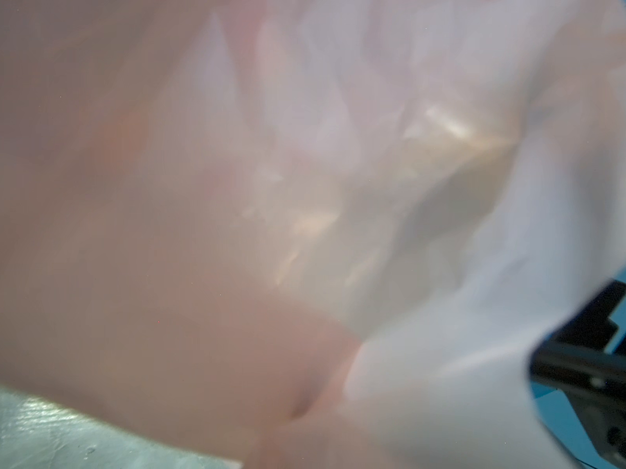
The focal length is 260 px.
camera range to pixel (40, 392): 18 centimeters
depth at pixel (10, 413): 18 centimeters
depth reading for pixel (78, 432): 20 centimeters
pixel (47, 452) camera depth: 19 centimeters
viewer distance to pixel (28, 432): 18 centimeters
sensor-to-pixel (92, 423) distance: 20 centimeters
